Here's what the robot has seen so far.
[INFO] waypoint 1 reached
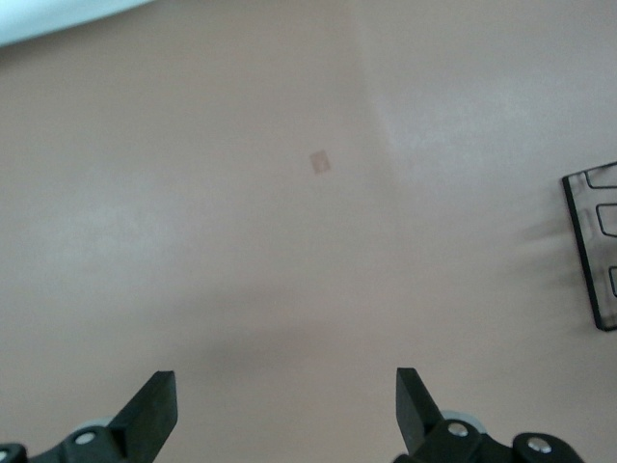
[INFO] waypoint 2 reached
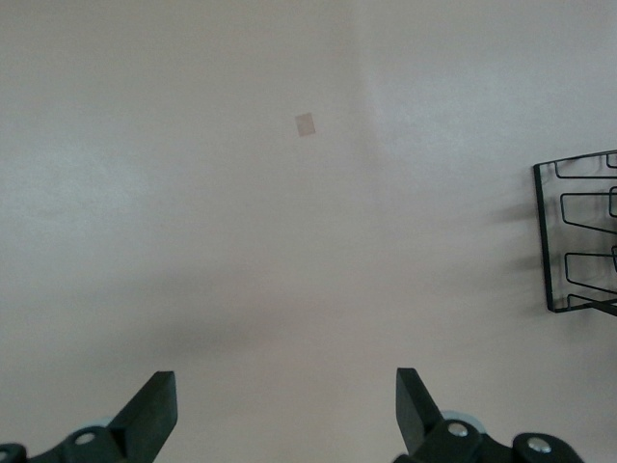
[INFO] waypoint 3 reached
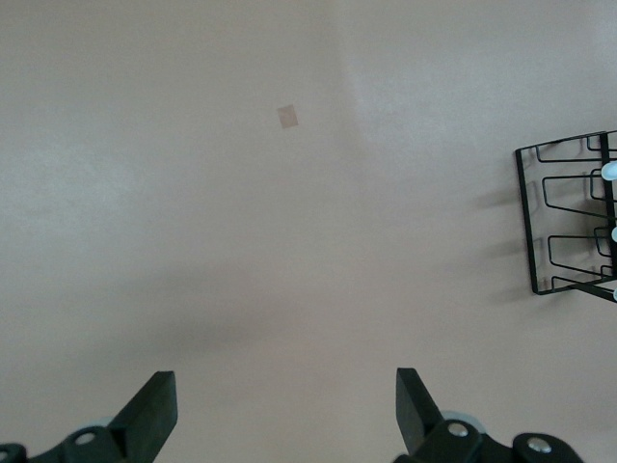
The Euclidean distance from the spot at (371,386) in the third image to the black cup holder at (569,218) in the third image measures 39.8 cm.
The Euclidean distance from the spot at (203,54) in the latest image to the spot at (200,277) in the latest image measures 31.9 cm.
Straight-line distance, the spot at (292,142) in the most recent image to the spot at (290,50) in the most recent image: 12.7 cm.
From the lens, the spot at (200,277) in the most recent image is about 56.0 cm away.
